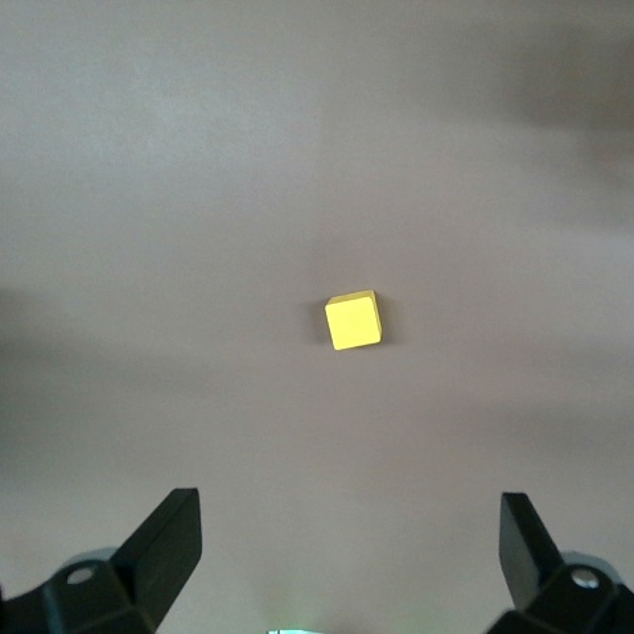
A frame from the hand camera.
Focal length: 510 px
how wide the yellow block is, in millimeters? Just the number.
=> 52
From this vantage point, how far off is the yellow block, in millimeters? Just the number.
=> 526
